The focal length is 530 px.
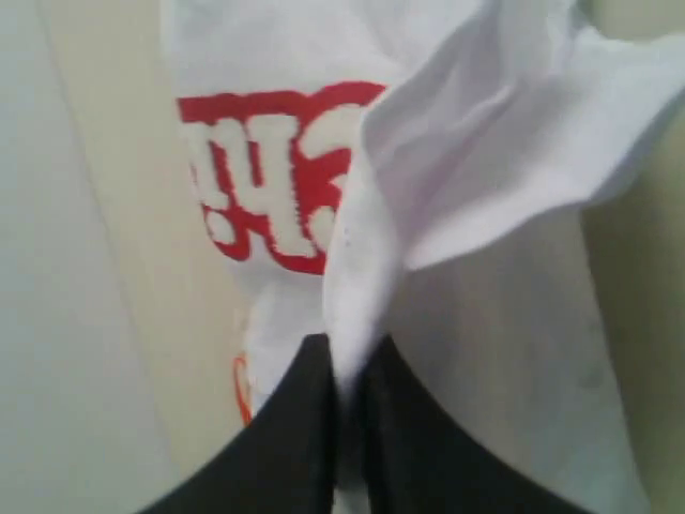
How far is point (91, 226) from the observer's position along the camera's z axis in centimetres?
46.5

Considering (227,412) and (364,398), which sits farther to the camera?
(227,412)

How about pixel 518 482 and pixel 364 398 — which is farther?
pixel 364 398

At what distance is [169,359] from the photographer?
473 mm

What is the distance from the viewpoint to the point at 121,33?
1.135 ft

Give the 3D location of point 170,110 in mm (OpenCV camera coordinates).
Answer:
(-110, -80, 344)

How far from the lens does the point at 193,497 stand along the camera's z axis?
61 millimetres

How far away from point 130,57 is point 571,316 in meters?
0.31

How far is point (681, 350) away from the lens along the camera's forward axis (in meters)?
0.20

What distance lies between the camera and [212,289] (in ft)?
1.28

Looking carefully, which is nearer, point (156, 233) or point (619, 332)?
point (619, 332)

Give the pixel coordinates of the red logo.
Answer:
(273, 177)

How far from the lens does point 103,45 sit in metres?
0.36

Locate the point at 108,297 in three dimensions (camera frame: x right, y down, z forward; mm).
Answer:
(-213, 58, 486)

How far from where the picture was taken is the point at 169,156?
364 mm

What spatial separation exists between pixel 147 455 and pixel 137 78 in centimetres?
38.6

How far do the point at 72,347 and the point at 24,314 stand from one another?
0.175 ft

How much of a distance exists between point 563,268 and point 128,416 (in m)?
0.46
